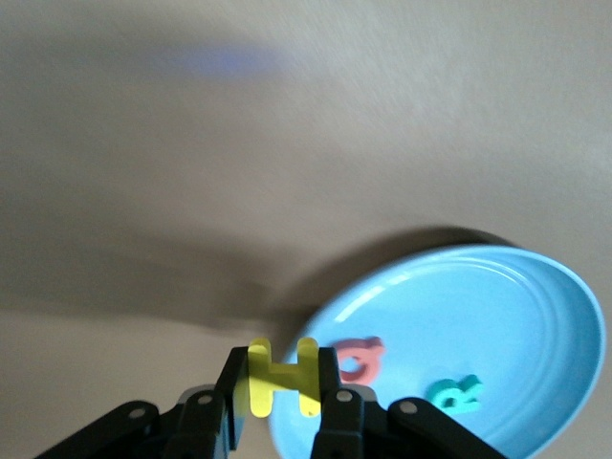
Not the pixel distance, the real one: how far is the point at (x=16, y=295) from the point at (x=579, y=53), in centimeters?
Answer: 28.4 cm.
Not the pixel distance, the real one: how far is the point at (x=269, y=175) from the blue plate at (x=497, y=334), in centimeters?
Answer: 16.9 cm.
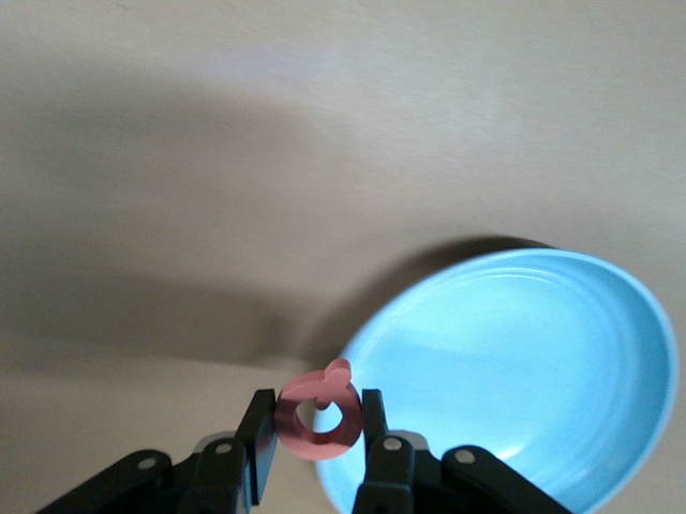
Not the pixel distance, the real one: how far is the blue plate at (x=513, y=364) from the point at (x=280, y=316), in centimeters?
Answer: 13.2 cm.
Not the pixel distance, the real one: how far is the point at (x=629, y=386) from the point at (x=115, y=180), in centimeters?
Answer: 29.1 cm.
